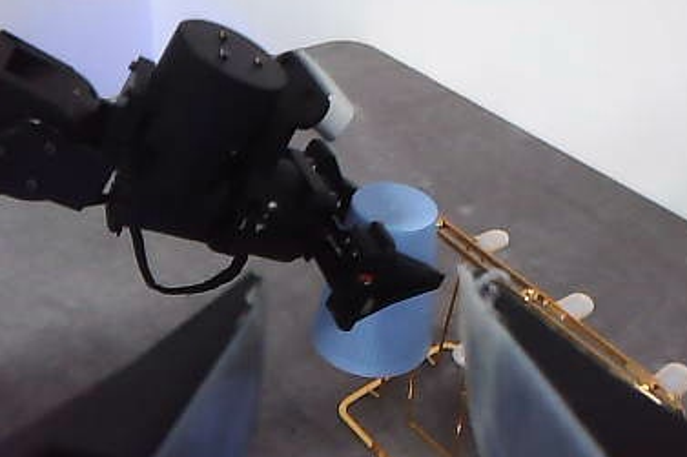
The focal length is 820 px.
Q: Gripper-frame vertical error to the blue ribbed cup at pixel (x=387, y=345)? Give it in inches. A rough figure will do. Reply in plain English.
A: The gripper's vertical error to the blue ribbed cup at pixel (x=387, y=345), expressed in its own frame, is 9 in down.
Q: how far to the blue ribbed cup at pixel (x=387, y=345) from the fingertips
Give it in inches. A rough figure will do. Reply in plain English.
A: Measured from the fingertips, the blue ribbed cup at pixel (x=387, y=345) is 16 in away.
